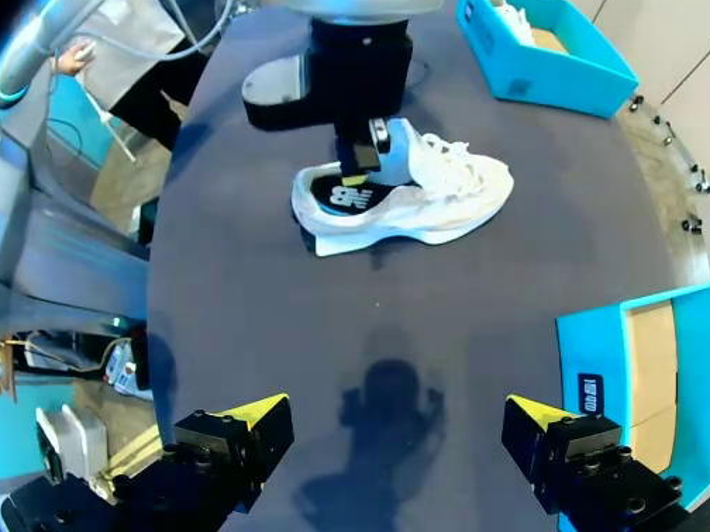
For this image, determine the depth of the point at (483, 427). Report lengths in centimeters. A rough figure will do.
32 cm.
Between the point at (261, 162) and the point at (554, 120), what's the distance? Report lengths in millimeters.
541 mm.
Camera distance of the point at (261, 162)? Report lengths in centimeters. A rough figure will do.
46 cm.
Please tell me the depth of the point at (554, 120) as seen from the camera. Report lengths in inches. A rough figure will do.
17 in.
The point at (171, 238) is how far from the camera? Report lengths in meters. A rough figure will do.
0.45 m.
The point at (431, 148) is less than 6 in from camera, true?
No.
